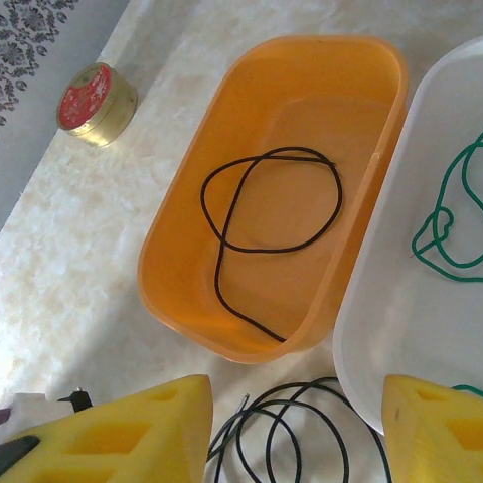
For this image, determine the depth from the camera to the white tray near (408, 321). approximately 268 mm
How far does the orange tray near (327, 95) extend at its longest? approximately 243 mm
